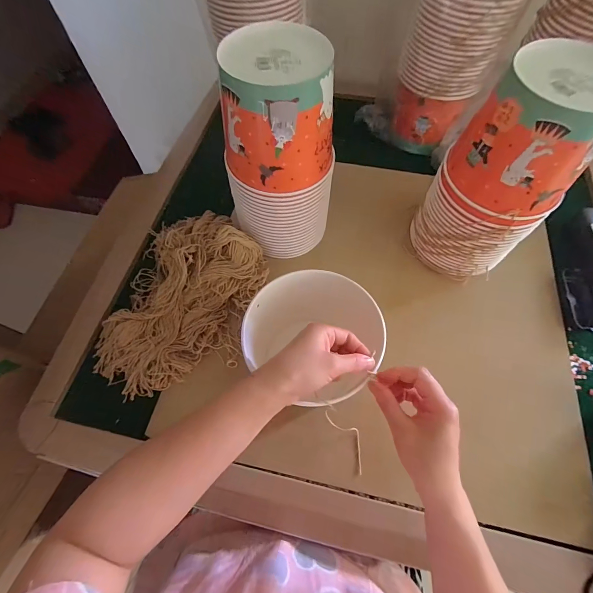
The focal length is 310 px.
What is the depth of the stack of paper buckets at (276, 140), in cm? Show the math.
Edges: (275, 20), (278, 259)
True size ≈ 34.7 cm
Apparent size = sqrt((278 - 275)^2 + (259 - 20)^2) = 239 px
Distance = focal length * true size / apparent size = 310 * 34.7 / 239 = 45.0 cm
